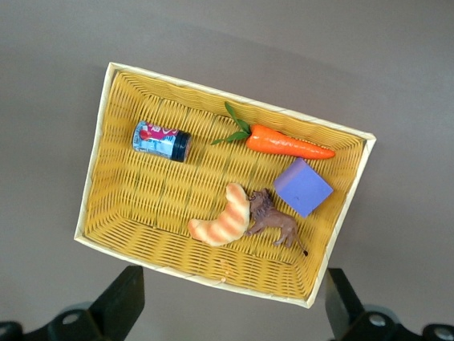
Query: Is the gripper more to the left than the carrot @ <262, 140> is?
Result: Yep.
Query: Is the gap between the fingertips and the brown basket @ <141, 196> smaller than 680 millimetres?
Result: Yep.
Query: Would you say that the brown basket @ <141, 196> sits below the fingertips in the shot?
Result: Nope.
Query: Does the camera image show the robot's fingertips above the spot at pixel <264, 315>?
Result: Yep.
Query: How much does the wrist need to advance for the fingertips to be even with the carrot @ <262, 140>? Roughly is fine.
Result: Approximately 12 inches.
